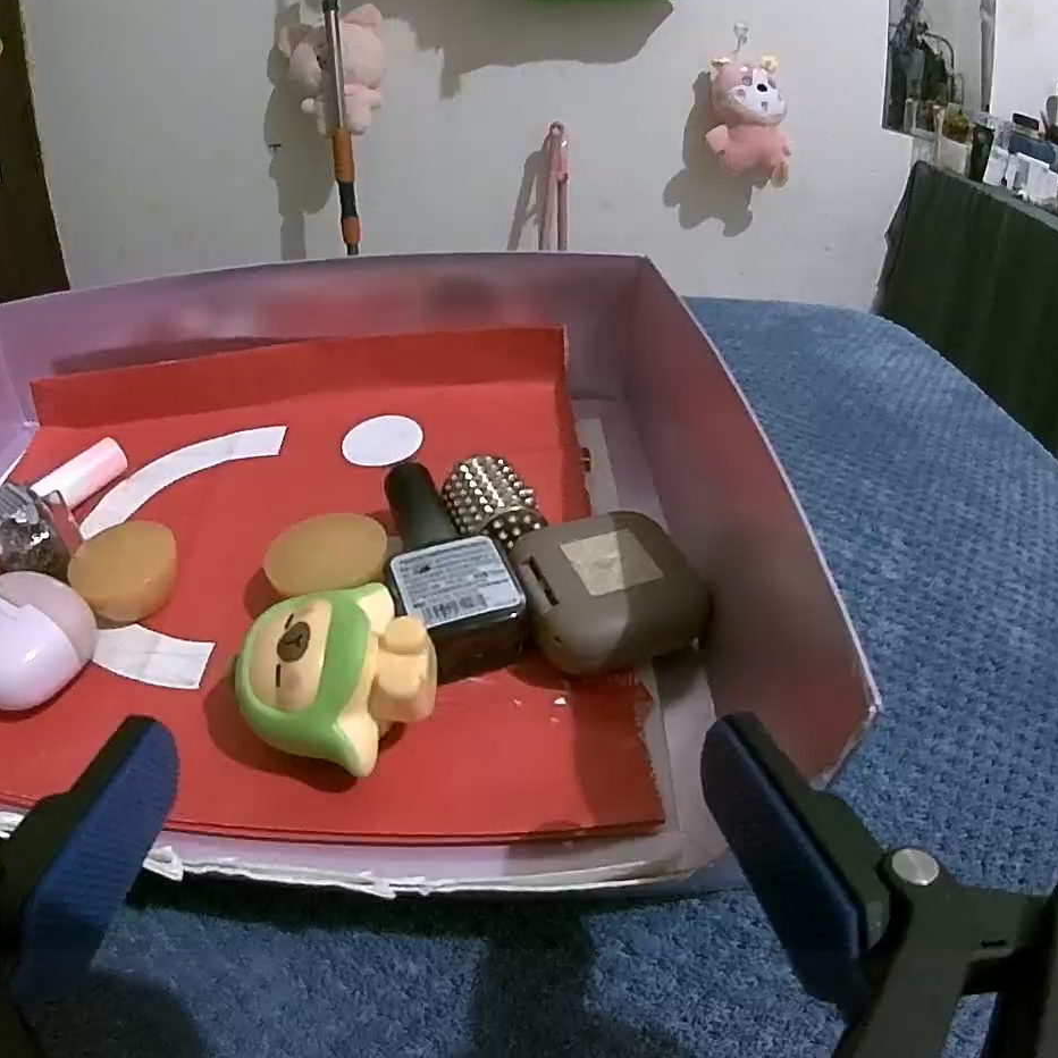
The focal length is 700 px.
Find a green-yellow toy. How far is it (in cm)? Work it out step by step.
Pixel: (330, 671)
Edges: (268, 741), (394, 615)
Span in pixels = sqrt((394 - 268)**2 + (741 - 615)**2) = 178 px
Real span ~ 4.1 cm
Depth = focal length * real span / span in pixels = 700 * 4.1 / 178 = 16.1 cm
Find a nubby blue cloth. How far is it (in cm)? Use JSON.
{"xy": [261, 1050], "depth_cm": 10.9}
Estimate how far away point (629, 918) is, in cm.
12.9
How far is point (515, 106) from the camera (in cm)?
110.7
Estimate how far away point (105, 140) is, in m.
1.155
